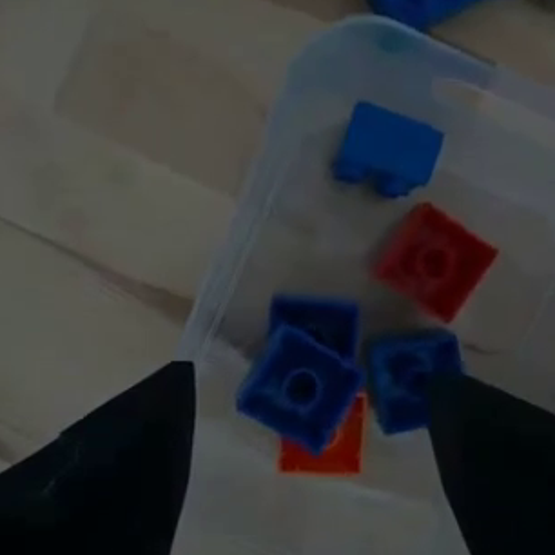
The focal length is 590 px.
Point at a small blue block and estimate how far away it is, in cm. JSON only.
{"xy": [408, 360], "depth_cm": 21.6}
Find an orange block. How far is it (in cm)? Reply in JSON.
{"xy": [340, 461], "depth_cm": 21.9}
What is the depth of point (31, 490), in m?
0.060
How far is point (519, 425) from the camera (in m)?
0.079
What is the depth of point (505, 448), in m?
0.079
